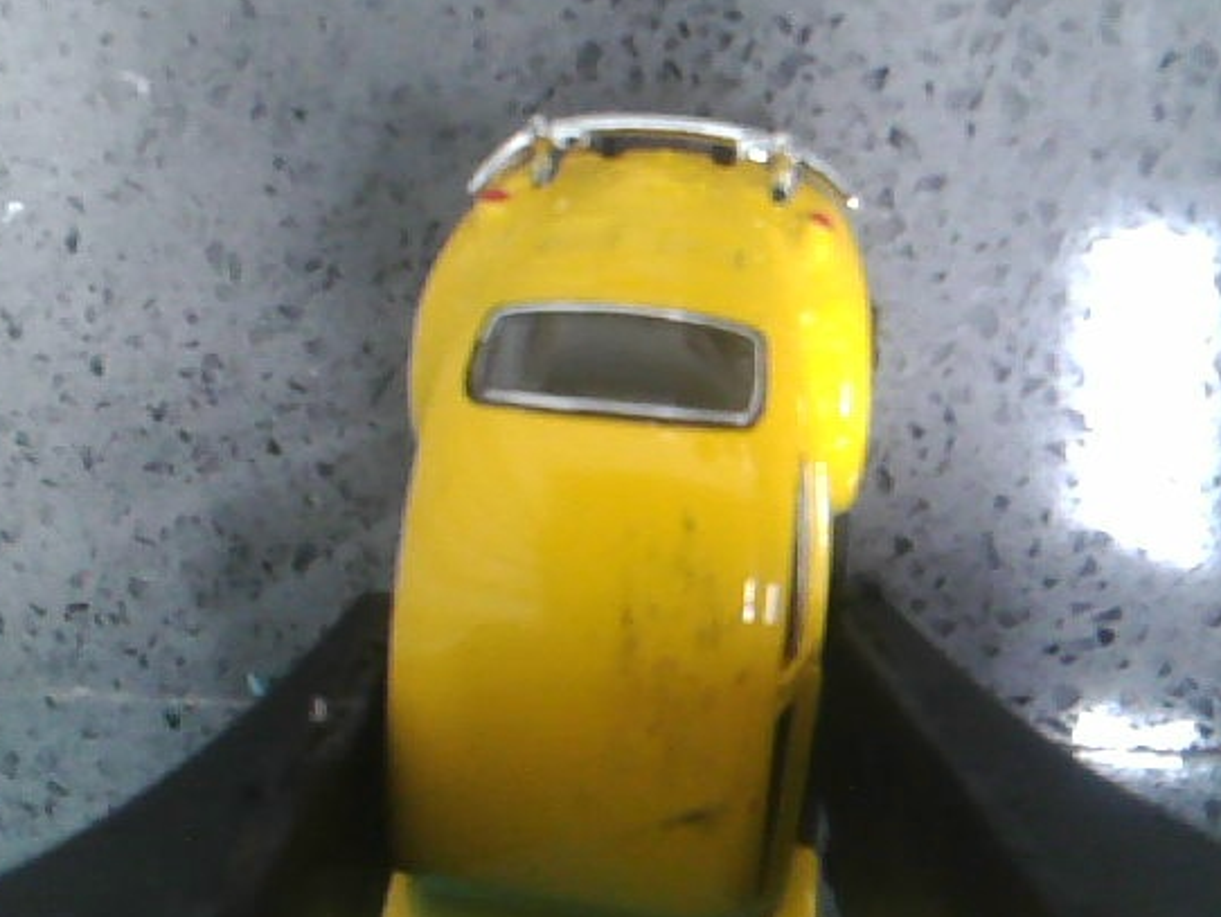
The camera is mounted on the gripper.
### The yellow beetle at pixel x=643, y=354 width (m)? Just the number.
0.03

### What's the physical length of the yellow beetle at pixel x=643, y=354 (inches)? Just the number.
3

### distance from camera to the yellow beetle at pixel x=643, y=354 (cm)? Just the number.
9

